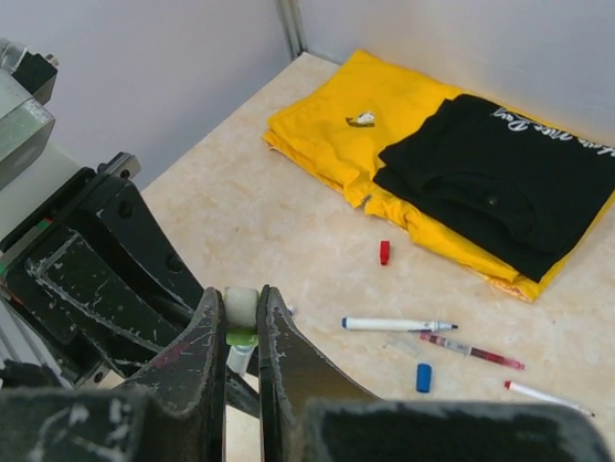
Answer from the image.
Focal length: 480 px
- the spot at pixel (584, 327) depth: 581 mm
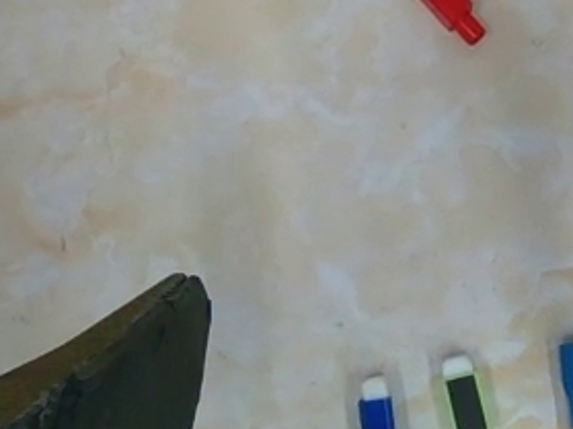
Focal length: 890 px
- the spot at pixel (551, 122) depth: 338 mm
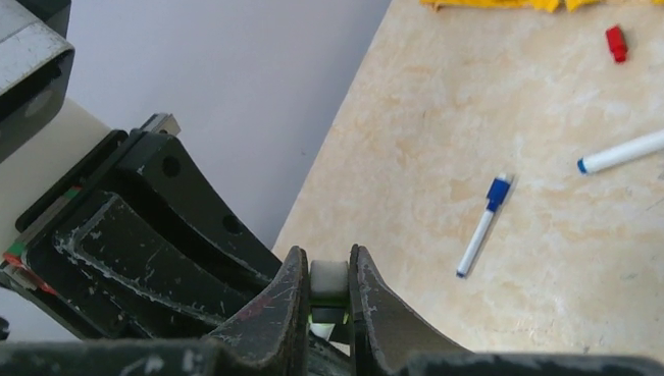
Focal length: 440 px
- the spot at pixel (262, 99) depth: 739 mm
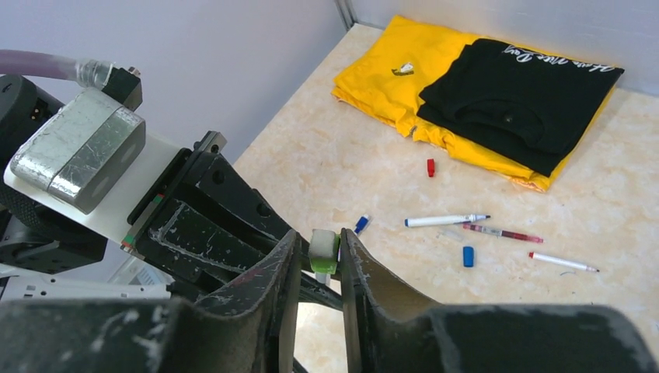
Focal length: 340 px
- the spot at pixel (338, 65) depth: 855 mm
